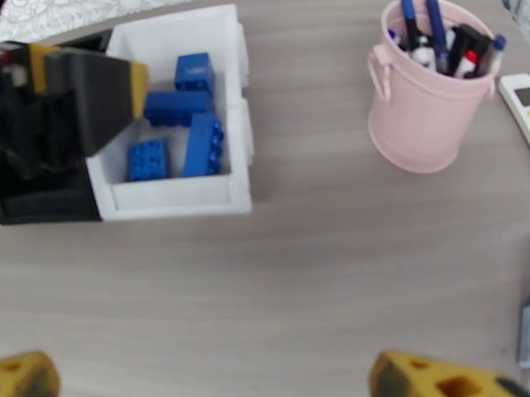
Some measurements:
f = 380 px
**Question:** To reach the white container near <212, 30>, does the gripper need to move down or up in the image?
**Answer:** up

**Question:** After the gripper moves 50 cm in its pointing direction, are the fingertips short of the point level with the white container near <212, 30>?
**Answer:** no

